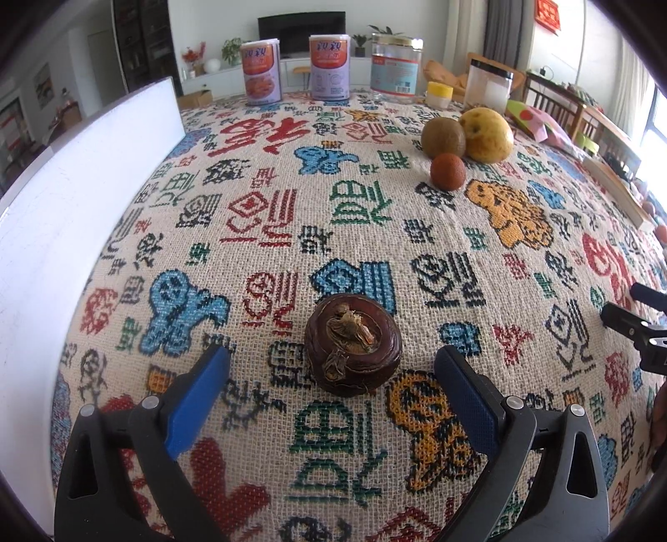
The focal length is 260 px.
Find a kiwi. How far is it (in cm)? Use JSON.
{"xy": [443, 134], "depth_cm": 19.7}
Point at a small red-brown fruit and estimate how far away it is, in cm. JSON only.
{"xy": [448, 168], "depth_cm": 17.4}
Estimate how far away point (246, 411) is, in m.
0.097
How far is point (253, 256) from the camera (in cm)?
15.0
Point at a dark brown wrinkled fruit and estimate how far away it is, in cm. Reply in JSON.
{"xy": [353, 337], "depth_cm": 9.6}
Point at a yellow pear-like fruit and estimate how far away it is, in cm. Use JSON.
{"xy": [490, 140], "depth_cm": 19.2}
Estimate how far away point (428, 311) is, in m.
0.126
